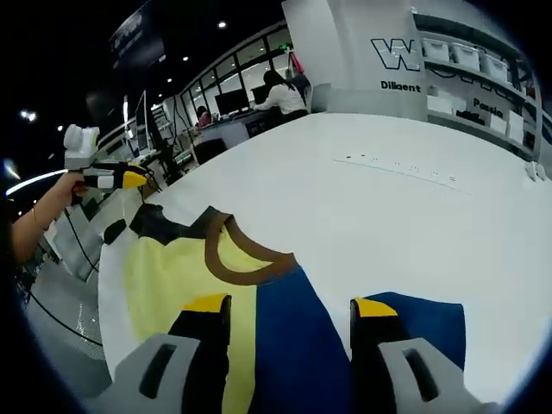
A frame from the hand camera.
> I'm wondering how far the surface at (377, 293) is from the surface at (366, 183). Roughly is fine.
7 inches.
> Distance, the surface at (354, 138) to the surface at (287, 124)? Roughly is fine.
18 inches.
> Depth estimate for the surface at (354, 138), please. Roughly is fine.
18 inches.
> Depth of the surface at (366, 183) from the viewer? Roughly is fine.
11 inches.
